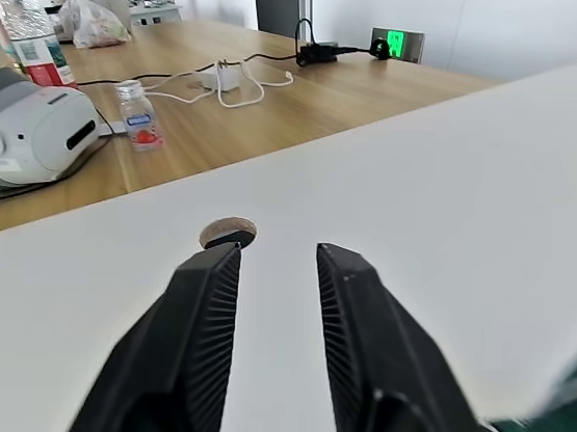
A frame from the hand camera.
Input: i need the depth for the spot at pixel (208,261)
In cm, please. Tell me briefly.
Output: The depth of the spot at pixel (208,261) is 7.9 cm.
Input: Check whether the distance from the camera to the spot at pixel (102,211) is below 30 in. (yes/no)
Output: Yes
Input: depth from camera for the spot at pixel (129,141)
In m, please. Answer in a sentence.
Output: The distance between the lens and the spot at pixel (129,141) is 0.456 m.
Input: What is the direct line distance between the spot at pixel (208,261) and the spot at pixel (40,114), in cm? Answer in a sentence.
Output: The direct distance between the spot at pixel (208,261) and the spot at pixel (40,114) works out to 37.6 cm.
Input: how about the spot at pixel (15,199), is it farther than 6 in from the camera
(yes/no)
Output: Yes
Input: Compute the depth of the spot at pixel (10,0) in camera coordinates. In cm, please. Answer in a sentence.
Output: The range from the camera to the spot at pixel (10,0) is 45.6 cm.
